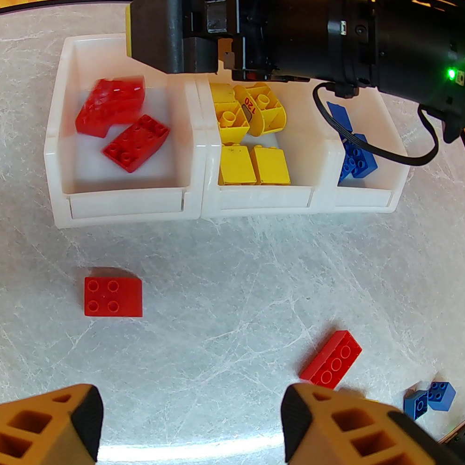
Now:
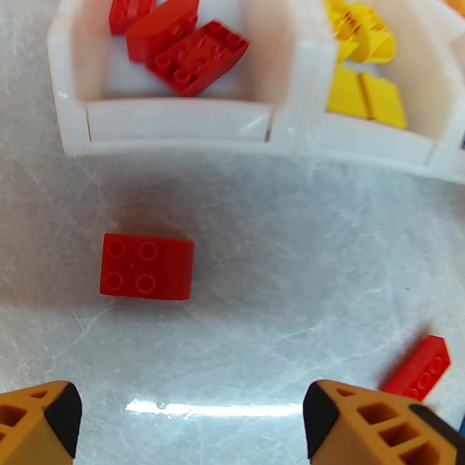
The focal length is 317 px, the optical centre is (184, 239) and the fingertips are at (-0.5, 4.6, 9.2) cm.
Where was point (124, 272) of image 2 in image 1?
[99, 300]
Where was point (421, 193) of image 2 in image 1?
[314, 226]
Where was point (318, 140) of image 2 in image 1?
[217, 206]
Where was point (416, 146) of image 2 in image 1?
[298, 194]
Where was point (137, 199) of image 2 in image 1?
[103, 255]
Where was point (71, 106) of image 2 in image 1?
[60, 197]
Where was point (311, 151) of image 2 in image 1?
[212, 214]
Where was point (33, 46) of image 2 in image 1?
[19, 140]
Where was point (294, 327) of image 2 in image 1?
[217, 332]
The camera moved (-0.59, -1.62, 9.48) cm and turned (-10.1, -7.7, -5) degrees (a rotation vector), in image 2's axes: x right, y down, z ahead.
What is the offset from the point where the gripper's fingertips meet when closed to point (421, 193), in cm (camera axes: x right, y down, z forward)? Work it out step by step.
In image 1: (314, 226)
Lens distortion: too large to triangulate
Depth: about 19.1 cm
Right of the camera: about 18.9 cm
Down from the camera: about -3.7 cm
Offset = (right, down, depth) - fingertips = (18.9, -3.7, 19.1) - (-0.5, 4.6, 9.2) = (19.4, -8.3, 9.9) cm
Between the fingers? no
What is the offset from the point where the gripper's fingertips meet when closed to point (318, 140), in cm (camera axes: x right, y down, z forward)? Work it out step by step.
In image 1: (217, 206)
Lens distortion: too large to triangulate
Depth: about 14.9 cm
Right of the camera: about 7.1 cm
Down from the camera: about -5.3 cm
Offset = (right, down, depth) - fingertips = (7.1, -5.3, 14.9) - (-0.5, 4.6, 9.2) = (7.6, -9.9, 5.7) cm
Between the fingers? no
